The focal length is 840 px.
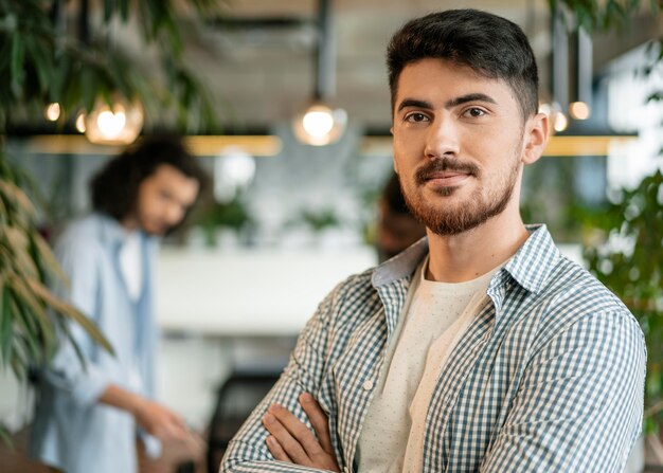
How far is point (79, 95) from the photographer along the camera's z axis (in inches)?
80.0

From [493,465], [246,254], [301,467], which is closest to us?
[493,465]

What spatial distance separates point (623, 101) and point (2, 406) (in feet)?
21.1

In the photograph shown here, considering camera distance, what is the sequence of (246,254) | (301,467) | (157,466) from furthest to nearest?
(246,254) → (157,466) → (301,467)

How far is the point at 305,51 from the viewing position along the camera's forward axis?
8.59m

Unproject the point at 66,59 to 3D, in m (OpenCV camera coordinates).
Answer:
(-0.64, -0.43, 2.02)

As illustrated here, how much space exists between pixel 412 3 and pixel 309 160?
18.2 ft

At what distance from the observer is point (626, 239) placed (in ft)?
7.20

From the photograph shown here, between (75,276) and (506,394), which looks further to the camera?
(75,276)

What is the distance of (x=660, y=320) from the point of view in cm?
203

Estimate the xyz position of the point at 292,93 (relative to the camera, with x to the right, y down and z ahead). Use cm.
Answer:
(-52, -192, 1127)

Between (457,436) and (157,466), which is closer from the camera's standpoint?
(457,436)

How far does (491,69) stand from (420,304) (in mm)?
402

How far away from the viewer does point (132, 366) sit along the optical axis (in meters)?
2.93

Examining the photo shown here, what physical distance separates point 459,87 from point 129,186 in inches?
76.8

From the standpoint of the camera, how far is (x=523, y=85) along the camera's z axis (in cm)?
134

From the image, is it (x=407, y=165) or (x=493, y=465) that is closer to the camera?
(x=493, y=465)

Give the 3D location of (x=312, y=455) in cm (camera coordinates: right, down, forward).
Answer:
(-3, 37, 142)

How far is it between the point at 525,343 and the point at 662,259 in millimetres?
988

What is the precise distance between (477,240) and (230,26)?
407 centimetres

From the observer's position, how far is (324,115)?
4.41m

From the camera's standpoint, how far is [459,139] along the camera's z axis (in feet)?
4.22

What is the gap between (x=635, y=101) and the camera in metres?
7.86
